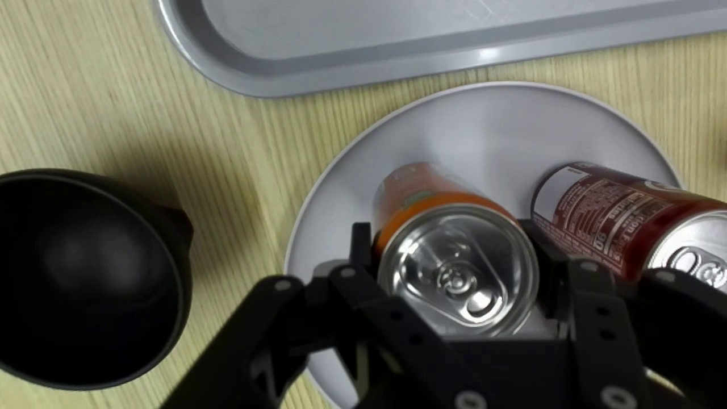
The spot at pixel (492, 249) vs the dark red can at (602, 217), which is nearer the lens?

spot at pixel (492, 249)

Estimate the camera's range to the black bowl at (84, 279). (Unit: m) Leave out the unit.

0.256

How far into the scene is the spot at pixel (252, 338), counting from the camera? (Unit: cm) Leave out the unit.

9.4

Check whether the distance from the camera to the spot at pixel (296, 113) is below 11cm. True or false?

False.

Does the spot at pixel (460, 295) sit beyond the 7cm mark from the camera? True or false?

True.

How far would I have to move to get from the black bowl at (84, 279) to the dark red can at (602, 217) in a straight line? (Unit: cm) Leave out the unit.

29.3

